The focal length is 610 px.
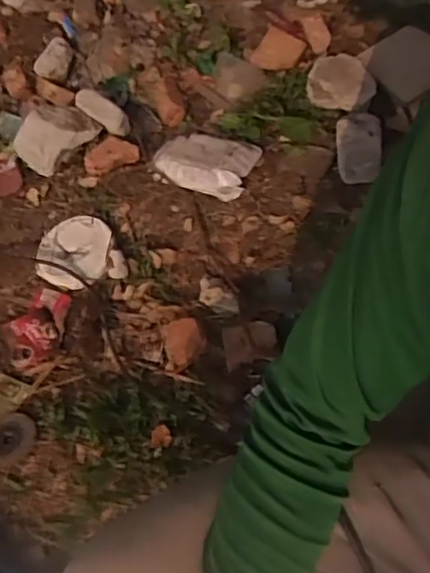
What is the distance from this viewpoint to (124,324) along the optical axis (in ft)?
3.25

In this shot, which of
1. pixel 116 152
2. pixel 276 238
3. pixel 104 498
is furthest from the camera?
pixel 116 152

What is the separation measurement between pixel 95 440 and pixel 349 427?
0.50 metres

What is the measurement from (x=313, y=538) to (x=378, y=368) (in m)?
0.15

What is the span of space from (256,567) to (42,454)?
0.51 m

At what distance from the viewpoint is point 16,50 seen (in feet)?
4.49

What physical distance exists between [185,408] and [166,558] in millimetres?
391

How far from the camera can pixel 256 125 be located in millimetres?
1075

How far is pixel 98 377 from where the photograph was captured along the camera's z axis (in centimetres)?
94.9

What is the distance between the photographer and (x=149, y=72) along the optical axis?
1229 mm

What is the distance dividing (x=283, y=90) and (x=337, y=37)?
0.587 feet

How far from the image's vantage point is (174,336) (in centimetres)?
96.1

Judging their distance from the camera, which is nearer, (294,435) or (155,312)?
(294,435)

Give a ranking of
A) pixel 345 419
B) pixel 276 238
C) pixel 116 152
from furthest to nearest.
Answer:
pixel 116 152 → pixel 276 238 → pixel 345 419

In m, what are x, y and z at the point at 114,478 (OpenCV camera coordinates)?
(-0.134, 0.256, 0.836)

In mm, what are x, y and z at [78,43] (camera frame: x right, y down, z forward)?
(-290, -515, 1300)

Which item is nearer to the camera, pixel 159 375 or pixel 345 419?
pixel 345 419

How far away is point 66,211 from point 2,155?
0.20 meters

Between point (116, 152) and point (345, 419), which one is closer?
point (345, 419)

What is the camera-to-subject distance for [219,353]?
0.94 m

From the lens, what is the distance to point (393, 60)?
110.4 cm

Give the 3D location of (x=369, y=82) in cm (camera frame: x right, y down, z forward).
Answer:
(27.6, -36.5, 107.4)

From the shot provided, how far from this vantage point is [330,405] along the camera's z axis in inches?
17.36
